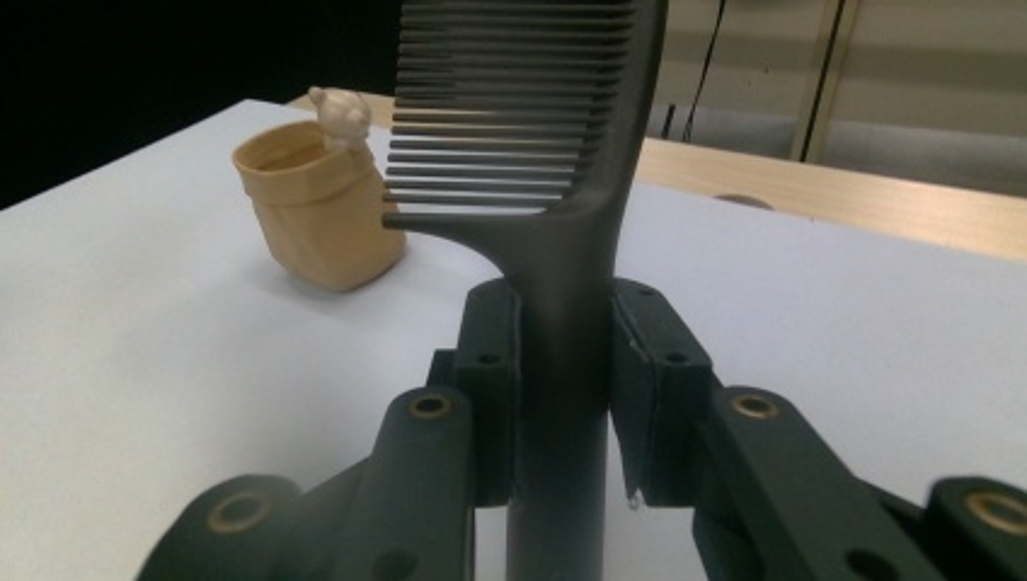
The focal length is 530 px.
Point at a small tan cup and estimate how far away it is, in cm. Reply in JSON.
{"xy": [318, 204], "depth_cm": 27.4}
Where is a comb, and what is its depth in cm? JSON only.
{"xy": [570, 219], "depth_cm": 8.4}
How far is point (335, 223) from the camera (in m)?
0.282
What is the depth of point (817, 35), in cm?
119.2
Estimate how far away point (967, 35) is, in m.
1.053
